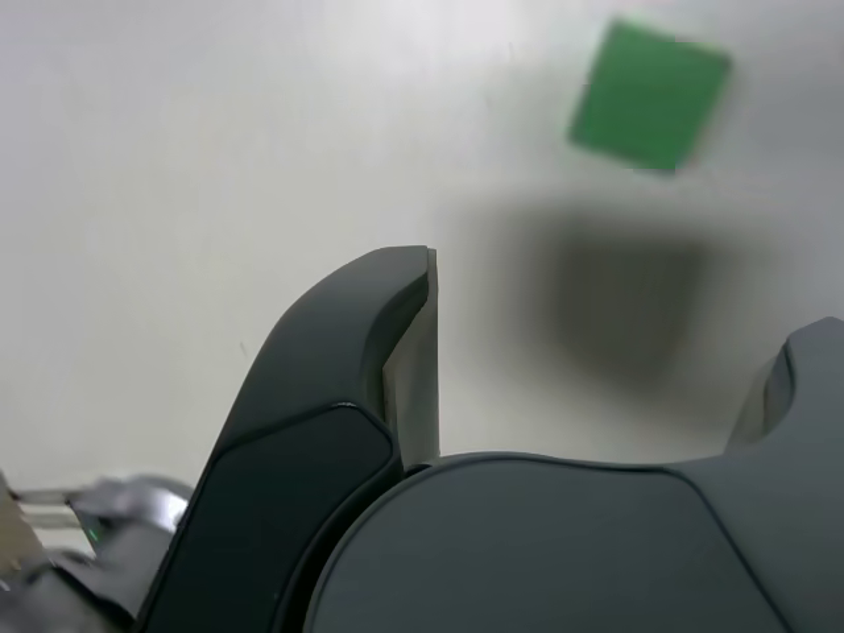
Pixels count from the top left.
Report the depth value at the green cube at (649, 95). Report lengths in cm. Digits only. 20.0
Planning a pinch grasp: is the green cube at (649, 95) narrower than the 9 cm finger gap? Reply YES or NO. YES
